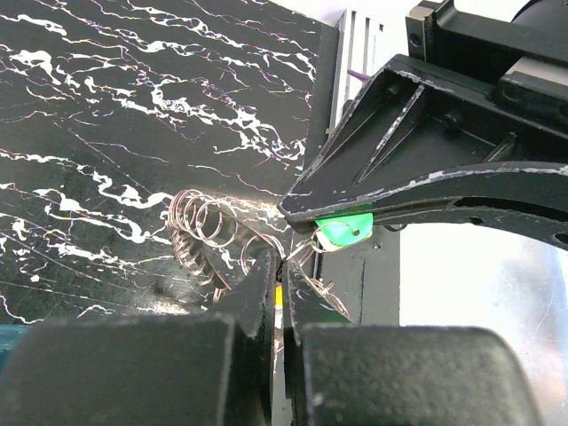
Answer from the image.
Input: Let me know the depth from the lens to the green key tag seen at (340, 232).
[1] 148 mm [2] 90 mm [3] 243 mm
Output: [1]
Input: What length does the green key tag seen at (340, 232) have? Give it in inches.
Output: 0.9 in.
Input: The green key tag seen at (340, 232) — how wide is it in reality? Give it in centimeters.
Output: 1.3 cm.
